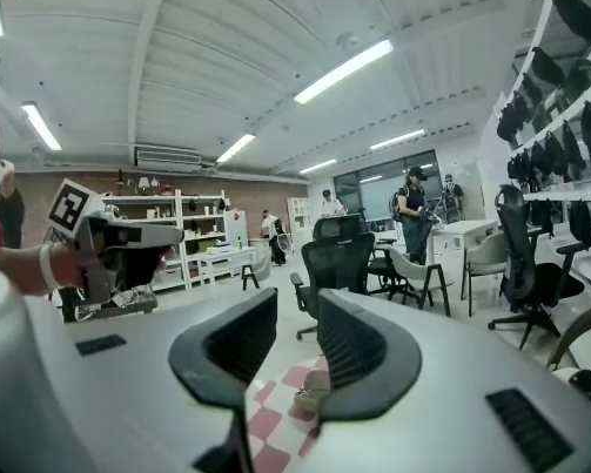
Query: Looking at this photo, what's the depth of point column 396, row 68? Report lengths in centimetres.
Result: Close to 145.8 centimetres.
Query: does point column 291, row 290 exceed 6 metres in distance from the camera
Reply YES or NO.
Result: NO
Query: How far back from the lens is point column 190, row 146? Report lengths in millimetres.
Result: About 2996 millimetres.
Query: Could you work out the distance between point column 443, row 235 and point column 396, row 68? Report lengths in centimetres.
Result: ~220.8 centimetres
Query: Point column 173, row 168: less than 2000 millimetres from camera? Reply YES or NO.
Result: NO
